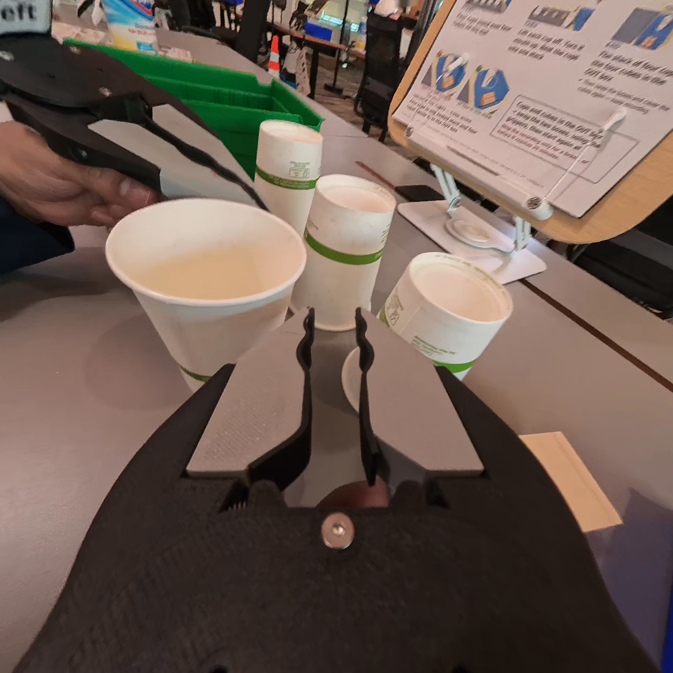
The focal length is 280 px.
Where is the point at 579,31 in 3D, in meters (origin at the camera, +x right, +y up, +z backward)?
(0.231, 0.290, -0.268)

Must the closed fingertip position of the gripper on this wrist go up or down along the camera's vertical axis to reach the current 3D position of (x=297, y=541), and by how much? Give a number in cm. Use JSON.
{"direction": "down", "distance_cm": 4.9}

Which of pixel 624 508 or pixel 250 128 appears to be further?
pixel 250 128

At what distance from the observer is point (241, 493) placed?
0.062 meters

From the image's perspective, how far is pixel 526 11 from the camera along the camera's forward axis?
294 millimetres

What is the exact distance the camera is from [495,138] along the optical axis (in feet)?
1.048

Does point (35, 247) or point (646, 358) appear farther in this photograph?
point (646, 358)

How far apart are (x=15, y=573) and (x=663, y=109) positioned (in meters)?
0.527

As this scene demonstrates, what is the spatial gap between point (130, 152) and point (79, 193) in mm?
72

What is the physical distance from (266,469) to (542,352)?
1.145 feet

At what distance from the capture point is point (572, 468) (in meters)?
0.166

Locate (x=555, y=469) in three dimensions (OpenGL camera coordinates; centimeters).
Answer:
(12.6, -7.7, -16.3)

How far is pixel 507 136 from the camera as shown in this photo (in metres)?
0.312

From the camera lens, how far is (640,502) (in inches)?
8.58

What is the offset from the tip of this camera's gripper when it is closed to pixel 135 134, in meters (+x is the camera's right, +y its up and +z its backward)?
(-0.117, 0.104, -0.013)

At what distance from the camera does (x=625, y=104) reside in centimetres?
25.2

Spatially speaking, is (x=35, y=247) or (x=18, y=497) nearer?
(x=18, y=497)

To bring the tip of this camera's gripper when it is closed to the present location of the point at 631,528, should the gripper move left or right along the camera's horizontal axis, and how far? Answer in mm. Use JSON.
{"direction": "right", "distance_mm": 212}

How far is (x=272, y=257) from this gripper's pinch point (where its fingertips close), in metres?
0.054

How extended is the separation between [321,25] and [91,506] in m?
5.148

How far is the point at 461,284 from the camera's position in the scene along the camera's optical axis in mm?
165

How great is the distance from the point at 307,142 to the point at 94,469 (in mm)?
305

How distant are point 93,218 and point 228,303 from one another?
6.90 inches

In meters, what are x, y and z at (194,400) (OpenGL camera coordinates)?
(-0.041, -0.018, -0.081)

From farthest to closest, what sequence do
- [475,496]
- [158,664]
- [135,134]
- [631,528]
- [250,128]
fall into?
[250,128], [631,528], [135,134], [475,496], [158,664]

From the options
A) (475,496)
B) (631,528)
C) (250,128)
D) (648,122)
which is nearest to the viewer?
(475,496)

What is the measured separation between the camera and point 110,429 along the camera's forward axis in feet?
0.571
